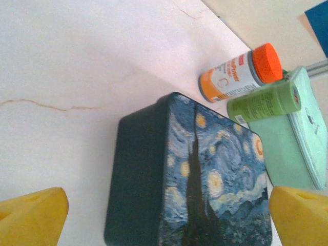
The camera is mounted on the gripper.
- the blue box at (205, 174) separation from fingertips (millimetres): 59
